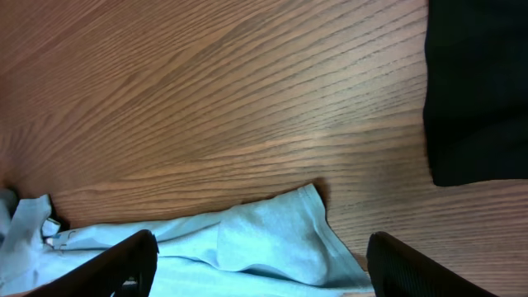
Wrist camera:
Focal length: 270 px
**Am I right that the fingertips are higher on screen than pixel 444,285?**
Yes

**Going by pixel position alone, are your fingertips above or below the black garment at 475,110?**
Below

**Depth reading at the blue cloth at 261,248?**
25.7 centimeters

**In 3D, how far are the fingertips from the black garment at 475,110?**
19.9 centimeters

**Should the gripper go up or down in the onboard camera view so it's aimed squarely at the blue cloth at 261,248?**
Down

